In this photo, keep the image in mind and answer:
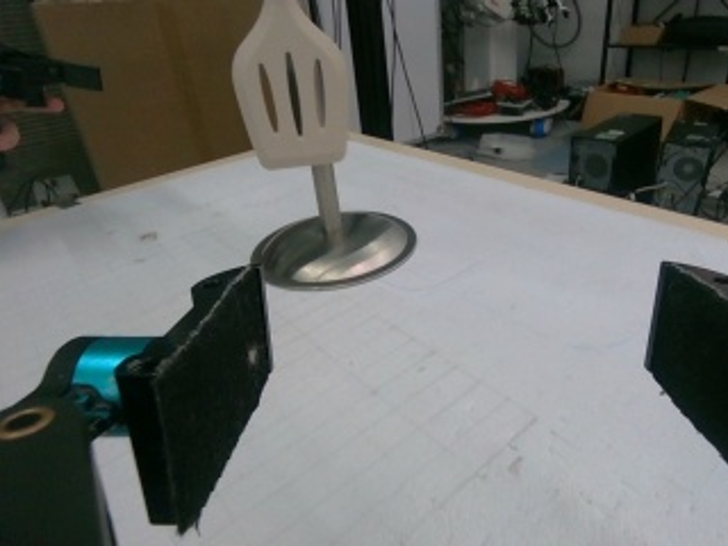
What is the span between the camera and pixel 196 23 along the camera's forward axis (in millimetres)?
1897

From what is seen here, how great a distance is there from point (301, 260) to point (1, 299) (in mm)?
257

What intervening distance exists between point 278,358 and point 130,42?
1.897 metres

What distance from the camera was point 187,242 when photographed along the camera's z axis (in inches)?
19.71

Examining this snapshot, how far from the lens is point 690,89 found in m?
2.347

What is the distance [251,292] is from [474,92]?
322.4cm

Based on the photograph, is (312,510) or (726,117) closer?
(312,510)

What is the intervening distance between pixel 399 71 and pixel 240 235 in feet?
7.084

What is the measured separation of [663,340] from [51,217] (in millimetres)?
674

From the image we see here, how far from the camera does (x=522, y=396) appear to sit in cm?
26.3

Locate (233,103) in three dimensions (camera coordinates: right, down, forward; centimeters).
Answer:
(-52.8, -69.1, 206.4)

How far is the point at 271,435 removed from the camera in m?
0.266

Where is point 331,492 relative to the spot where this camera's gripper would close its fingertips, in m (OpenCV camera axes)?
(-0.034, 0.095, 0.119)

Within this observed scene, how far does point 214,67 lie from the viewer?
1.980 metres

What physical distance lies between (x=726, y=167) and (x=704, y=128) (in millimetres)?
606

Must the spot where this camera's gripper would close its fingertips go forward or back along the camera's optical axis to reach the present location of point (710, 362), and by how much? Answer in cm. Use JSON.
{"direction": "back", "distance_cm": 3.2}

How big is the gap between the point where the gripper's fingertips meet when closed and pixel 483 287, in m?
0.259

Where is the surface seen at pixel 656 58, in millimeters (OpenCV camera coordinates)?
(1744, -1286, 2791)

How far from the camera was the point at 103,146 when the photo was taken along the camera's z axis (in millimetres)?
1908

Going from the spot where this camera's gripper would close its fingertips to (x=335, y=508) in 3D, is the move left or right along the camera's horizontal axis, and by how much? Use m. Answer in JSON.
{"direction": "left", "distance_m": 0.031}

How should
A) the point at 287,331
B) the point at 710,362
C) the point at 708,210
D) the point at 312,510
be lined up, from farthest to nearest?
1. the point at 708,210
2. the point at 287,331
3. the point at 312,510
4. the point at 710,362

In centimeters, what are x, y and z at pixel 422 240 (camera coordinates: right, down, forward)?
(5.3, -3.0, 44.2)

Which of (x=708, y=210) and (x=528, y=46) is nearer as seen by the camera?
(x=708, y=210)

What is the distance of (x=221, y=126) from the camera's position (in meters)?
2.075

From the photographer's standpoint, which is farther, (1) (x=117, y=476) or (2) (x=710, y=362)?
(1) (x=117, y=476)

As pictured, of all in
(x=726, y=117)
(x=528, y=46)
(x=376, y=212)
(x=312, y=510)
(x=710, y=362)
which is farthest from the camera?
(x=528, y=46)

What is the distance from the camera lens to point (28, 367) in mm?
350
